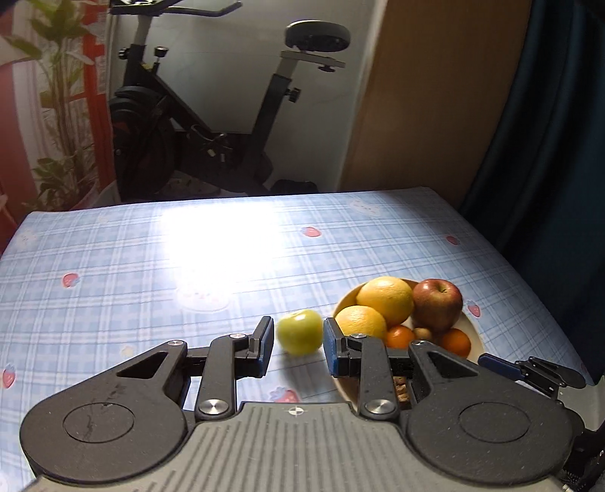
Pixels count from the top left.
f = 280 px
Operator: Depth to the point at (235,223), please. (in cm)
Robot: around 40.1 centimetres
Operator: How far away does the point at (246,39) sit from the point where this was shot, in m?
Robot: around 0.883 metres
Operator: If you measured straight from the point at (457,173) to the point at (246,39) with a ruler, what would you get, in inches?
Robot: around 37.4 inches
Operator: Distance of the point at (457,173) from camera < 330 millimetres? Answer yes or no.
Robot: no
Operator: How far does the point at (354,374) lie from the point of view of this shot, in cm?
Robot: around 9.6 centimetres
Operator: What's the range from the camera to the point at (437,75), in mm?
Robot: around 432 millimetres
